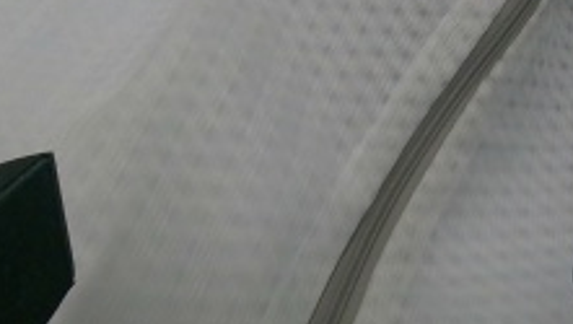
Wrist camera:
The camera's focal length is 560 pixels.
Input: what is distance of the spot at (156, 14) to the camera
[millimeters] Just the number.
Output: 196
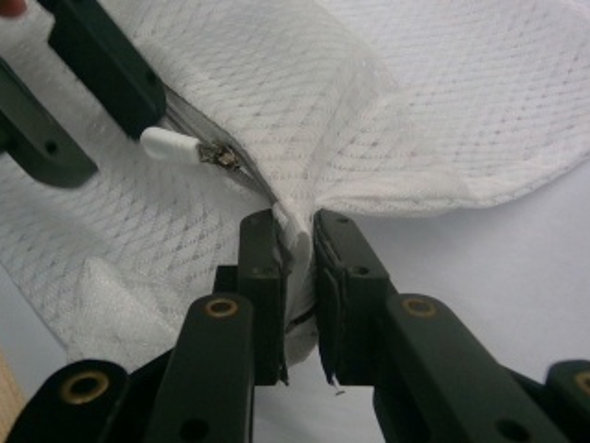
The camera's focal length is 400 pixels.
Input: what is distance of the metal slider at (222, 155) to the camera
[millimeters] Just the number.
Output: 114
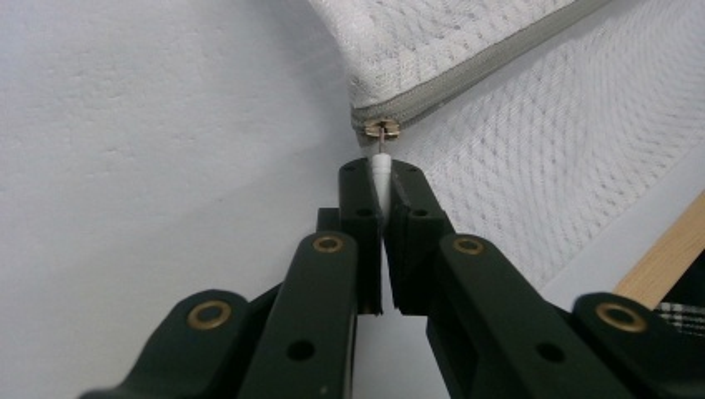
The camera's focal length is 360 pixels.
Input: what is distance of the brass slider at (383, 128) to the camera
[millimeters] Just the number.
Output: 99
